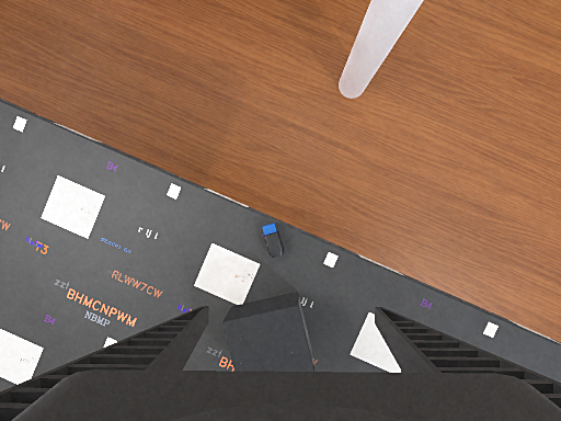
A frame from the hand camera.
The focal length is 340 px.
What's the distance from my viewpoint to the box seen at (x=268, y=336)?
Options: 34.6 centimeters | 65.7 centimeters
34.6 centimeters
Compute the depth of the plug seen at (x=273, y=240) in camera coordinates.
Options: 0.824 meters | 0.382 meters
0.382 meters
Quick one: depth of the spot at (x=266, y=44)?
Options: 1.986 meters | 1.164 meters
1.164 meters
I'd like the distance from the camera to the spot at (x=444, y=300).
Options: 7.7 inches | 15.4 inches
15.4 inches
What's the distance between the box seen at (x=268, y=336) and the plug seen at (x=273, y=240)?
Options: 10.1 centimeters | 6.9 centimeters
10.1 centimeters
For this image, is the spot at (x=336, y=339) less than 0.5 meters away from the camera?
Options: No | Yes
Yes
